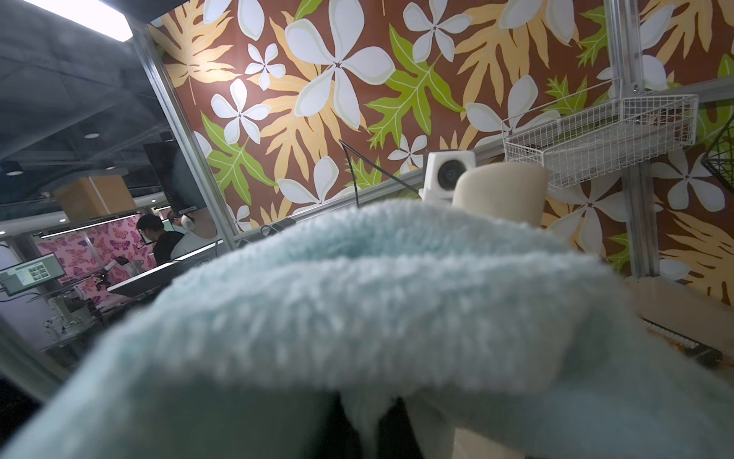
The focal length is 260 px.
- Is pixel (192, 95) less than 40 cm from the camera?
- nope
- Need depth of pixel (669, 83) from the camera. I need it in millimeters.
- I'd estimate 520 mm.
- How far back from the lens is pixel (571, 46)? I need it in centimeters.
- Roughly 58.9 cm.
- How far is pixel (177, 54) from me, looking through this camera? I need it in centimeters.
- Pixel (177, 54) sits about 63.8 cm away.
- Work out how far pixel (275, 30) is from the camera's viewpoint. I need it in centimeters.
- Pixel (275, 30) sits about 61.2 cm away.
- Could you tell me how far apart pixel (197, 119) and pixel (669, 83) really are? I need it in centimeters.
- Straight line: 106.8 cm.
